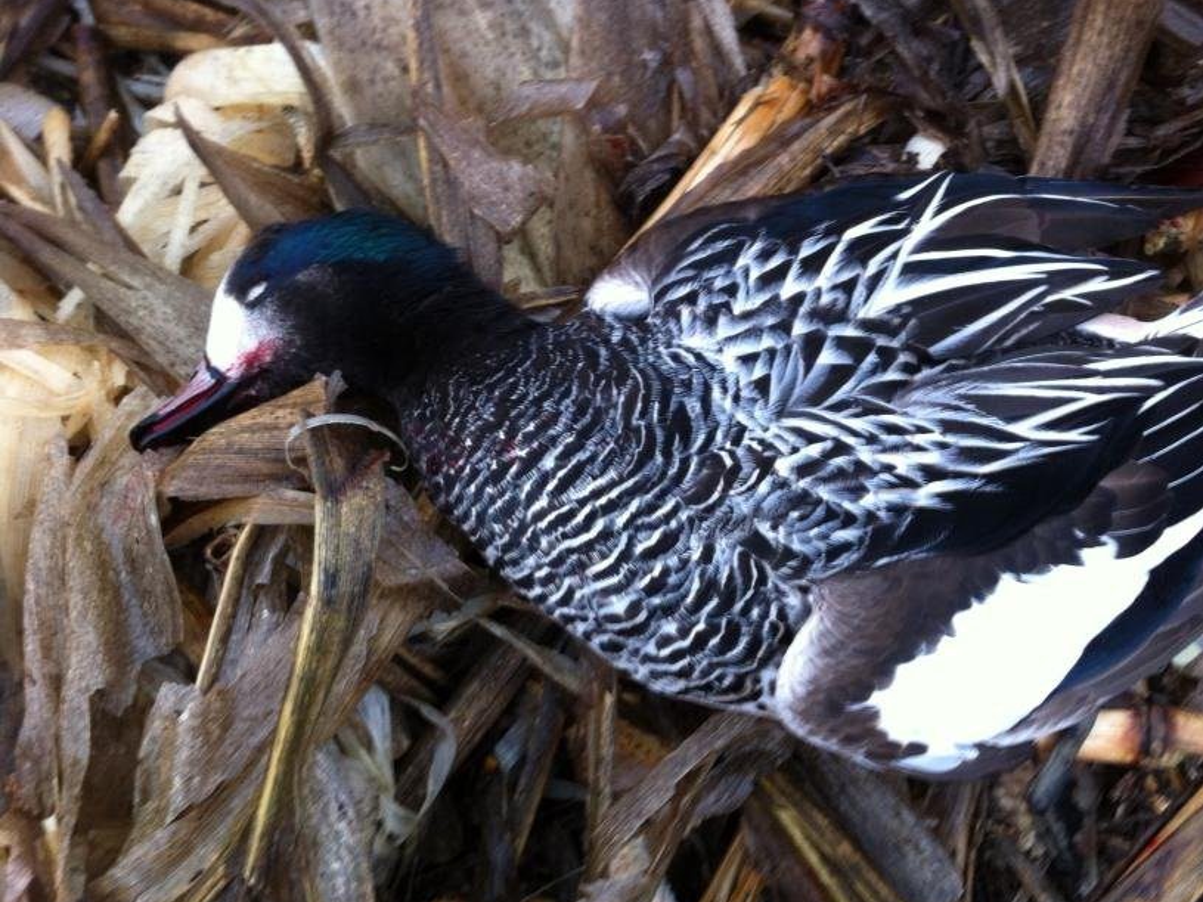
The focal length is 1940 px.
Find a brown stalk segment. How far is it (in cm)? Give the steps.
Location: (322, 613)
Edges: (251, 883), (357, 440)
Apparent span = sqrt((357 - 251)^2 + (883 - 440)^2) = 456 px
Physical span ≈ 14.9 cm
Distance from the camera = focal length * physical span / apparent span = 1940 * 14.9 / 456 = 63.4 cm
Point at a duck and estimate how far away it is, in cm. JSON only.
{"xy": [849, 439], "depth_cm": 64.4}
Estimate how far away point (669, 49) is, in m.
0.737
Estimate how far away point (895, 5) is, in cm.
73.0
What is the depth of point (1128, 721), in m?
0.718
